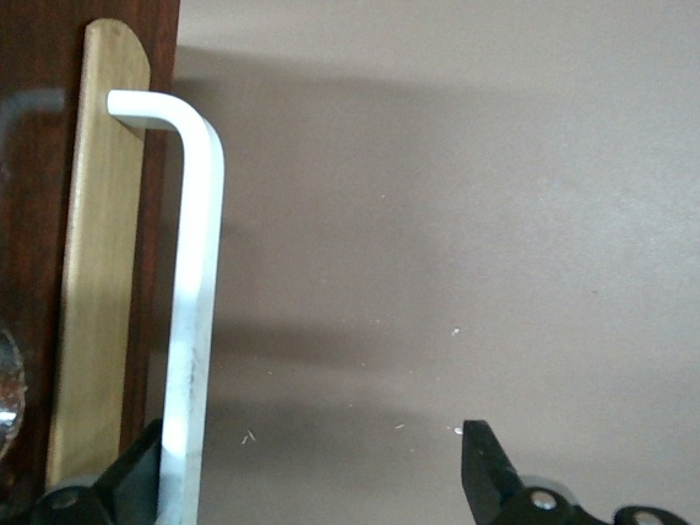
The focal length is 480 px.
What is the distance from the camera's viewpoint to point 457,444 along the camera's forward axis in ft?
0.856

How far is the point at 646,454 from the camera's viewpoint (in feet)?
0.805

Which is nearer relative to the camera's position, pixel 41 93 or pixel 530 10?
pixel 41 93

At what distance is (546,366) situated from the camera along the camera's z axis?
255 mm

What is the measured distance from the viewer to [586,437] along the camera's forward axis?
25.0 cm

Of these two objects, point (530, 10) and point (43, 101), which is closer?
point (43, 101)

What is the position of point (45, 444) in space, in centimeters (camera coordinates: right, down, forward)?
(-8.2, 4.9, 12.7)

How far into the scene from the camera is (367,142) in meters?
0.276

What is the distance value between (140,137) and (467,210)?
0.175 m

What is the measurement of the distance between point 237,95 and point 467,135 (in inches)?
5.54

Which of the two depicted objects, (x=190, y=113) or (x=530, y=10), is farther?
(x=530, y=10)

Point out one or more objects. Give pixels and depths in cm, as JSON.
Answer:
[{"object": "white bar handle", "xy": [190, 335], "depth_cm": 12.6}]

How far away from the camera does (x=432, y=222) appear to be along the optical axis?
0.881 feet

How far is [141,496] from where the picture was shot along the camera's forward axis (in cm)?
12.2

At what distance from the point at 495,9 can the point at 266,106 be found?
14.3 centimetres

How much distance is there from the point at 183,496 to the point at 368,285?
0.163 meters

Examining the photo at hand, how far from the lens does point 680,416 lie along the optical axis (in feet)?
0.798

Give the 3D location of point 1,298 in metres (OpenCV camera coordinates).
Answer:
(-0.082, 0.009, 0.112)
